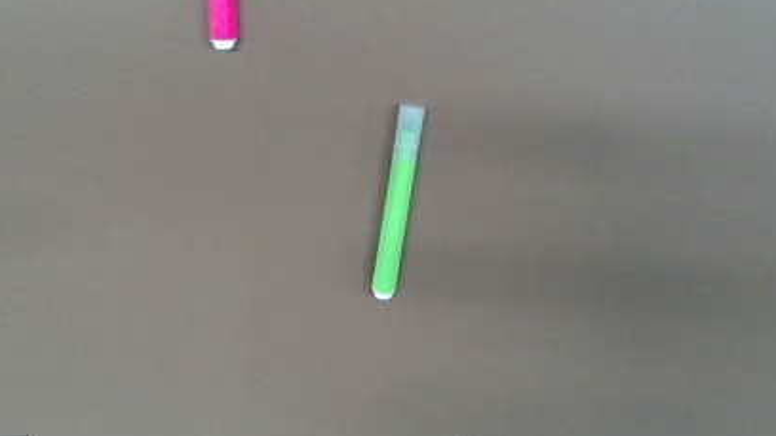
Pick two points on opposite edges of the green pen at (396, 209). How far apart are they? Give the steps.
Real size ≈ 13.5 cm
Opposite edges: (382, 300), (413, 106)
Size in pixels = √((413 − 382)² + (300 − 106)²) = 196 px
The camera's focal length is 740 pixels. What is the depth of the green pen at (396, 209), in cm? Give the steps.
Distance = focal length × real size / size in pixels = 740 × 13.5 / 196 = 51.0 cm
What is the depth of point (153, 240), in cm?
50.0
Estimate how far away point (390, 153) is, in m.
0.478
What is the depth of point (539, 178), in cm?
48.1
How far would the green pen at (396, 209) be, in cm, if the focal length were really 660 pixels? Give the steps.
Distance = focal length × real size / size in pixels = 660 × 13.5 / 196 = 45.5 cm
